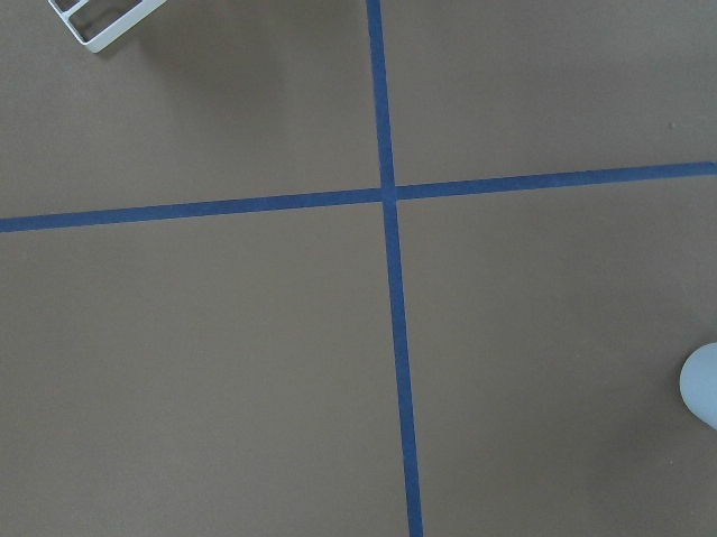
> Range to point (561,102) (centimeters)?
37.3 centimeters.
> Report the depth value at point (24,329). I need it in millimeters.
375 millimeters.
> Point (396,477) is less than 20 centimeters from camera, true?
No.
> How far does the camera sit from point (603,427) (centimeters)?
37.0 centimeters.
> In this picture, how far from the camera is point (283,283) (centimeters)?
37.4 centimeters.
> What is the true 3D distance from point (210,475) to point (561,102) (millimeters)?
367 millimeters.
